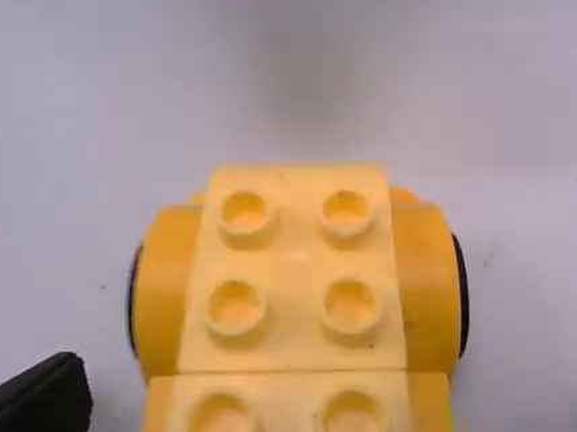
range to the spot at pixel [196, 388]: 74 mm
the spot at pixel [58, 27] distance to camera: 195 mm
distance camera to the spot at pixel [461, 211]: 136 mm
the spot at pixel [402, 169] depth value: 147 mm
